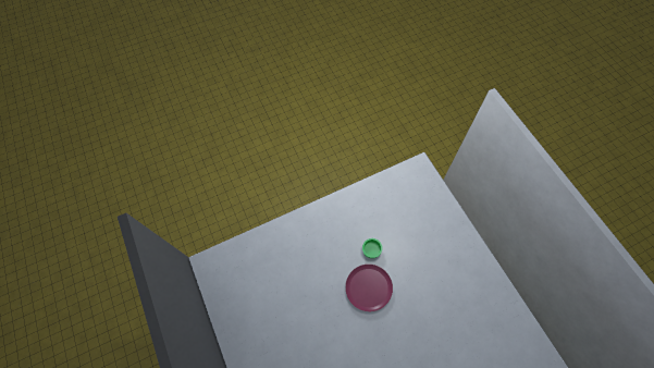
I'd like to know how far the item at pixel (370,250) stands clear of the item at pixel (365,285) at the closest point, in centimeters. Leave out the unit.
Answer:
1.7
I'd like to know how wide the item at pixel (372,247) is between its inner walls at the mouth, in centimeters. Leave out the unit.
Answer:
5.1
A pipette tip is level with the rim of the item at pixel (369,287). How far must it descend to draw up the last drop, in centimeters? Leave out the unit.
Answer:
0.8
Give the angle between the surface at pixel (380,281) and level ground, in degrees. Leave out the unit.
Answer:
1
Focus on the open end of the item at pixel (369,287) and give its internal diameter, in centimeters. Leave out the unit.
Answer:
13.5
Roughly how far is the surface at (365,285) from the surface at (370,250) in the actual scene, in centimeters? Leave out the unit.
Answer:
10.7
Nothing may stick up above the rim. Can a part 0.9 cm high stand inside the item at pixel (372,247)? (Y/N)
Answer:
Y
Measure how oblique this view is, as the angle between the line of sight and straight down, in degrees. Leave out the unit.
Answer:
27
